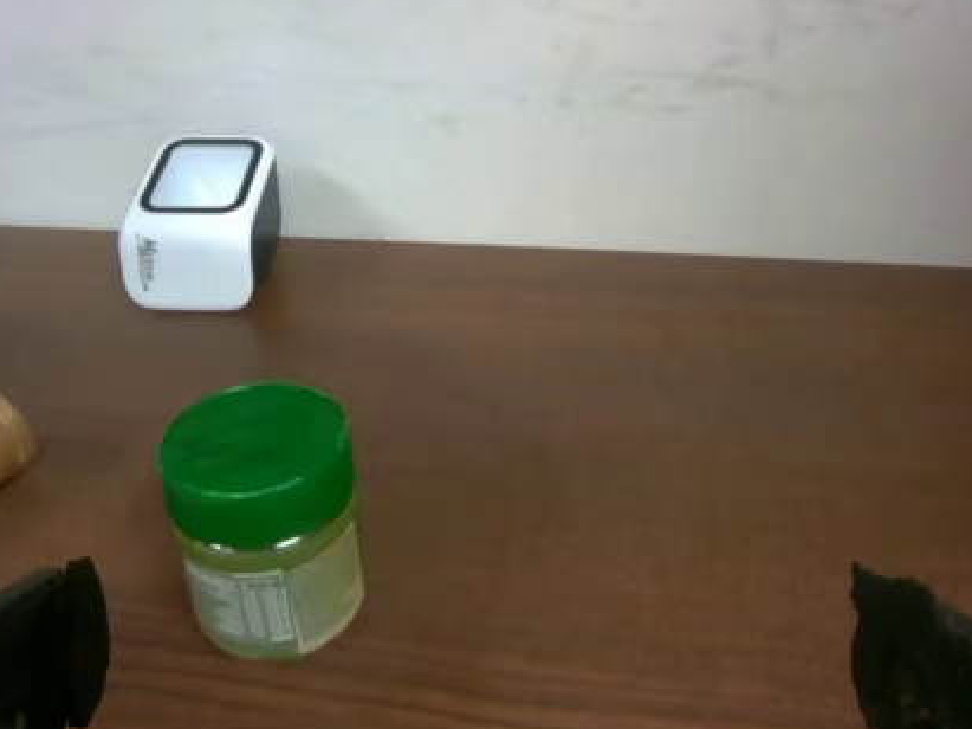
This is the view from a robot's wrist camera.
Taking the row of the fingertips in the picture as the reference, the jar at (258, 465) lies above it.
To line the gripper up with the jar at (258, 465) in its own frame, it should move 7 centimeters to the left and 7 centimeters down.
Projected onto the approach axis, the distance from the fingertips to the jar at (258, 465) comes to 14 centimeters.
